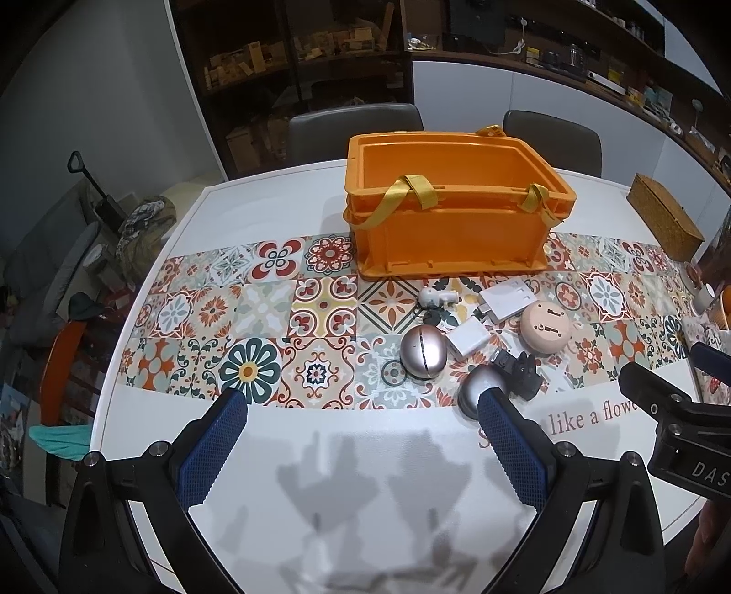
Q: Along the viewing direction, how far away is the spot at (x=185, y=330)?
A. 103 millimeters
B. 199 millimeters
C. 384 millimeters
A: C
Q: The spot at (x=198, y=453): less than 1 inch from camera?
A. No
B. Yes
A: A
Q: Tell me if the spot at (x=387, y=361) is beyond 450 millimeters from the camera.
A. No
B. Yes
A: A
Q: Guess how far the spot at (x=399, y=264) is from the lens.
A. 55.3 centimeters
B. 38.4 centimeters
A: B
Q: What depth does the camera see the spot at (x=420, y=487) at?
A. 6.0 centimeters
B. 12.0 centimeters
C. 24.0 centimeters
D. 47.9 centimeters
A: C
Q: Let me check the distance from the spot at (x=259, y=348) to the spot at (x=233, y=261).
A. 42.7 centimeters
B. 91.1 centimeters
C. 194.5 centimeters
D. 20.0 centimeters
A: D
